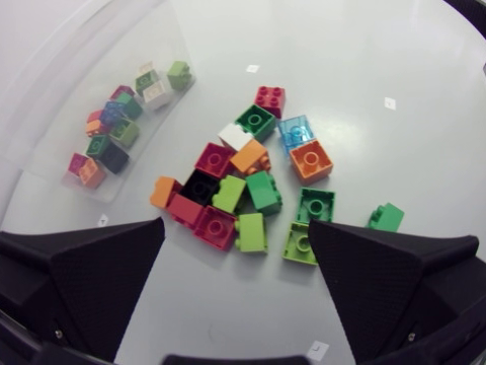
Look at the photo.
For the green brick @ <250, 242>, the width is 21 mm.
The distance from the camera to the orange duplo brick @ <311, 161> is 213 mm.
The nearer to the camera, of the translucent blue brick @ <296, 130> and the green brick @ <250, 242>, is the green brick.
